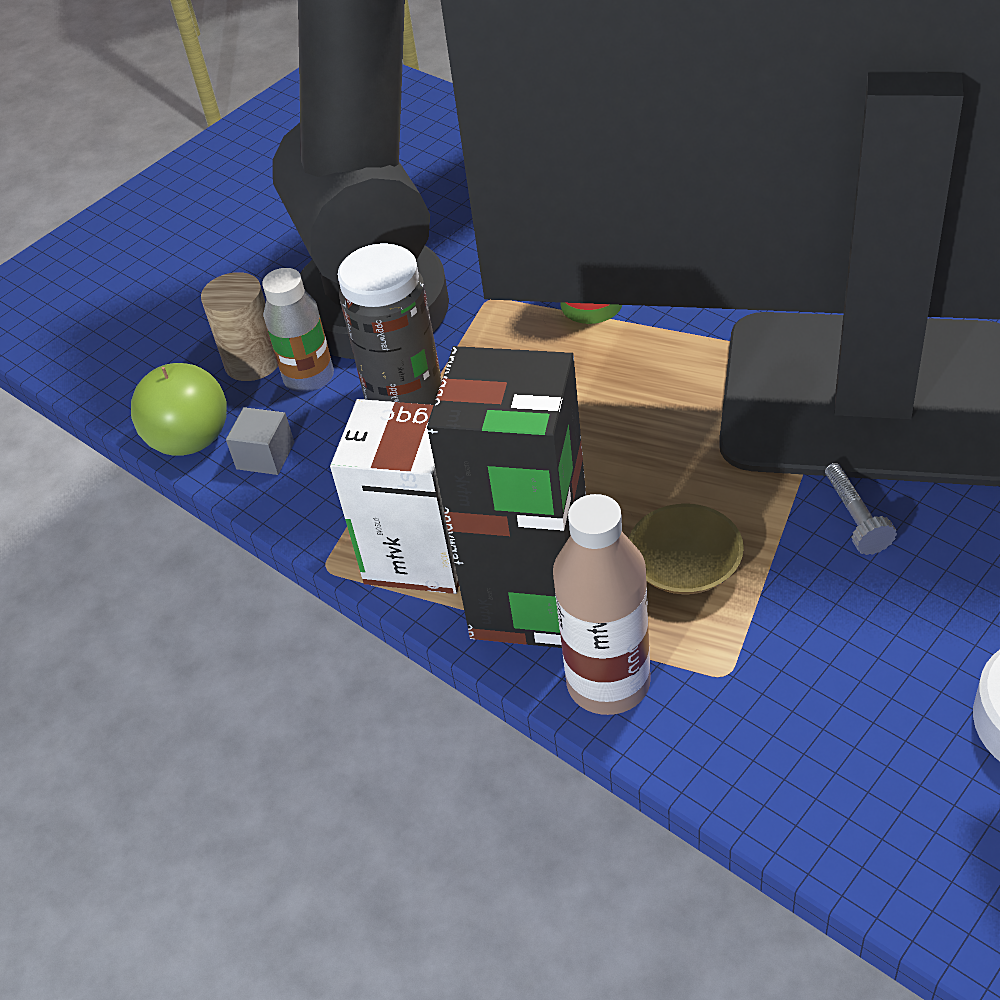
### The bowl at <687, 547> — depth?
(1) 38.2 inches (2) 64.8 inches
1

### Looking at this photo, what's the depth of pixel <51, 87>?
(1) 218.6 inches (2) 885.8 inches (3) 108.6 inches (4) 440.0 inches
3

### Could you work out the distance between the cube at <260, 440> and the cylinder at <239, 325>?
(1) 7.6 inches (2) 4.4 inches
2

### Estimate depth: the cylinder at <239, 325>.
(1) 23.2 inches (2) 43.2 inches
2

